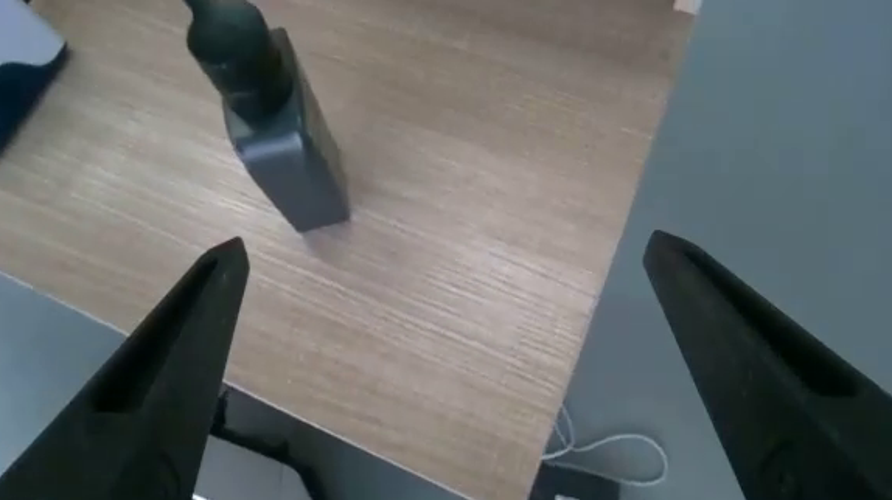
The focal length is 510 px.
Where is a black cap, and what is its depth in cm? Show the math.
Position in the image: (230, 45)
Opposite edges: (204, 70), (269, 37)
Apparent span = √((269 − 204)² + (70 − 37)²) = 73 px
True span ≈ 2.8 cm
Depth = focal length × true span ÷ apparent span = 510 × 2.8 ÷ 73 = 19.6 cm
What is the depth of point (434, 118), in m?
0.330
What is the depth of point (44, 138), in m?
0.351
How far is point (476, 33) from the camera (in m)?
0.348
